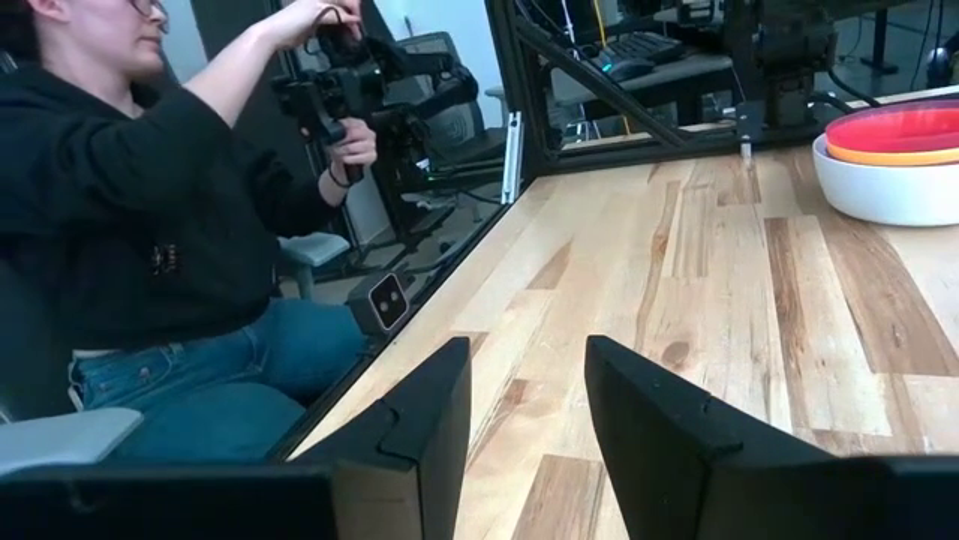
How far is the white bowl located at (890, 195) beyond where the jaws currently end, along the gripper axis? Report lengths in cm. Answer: ~29.8 cm
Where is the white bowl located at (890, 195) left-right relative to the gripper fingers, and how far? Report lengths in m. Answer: right 0.319 m
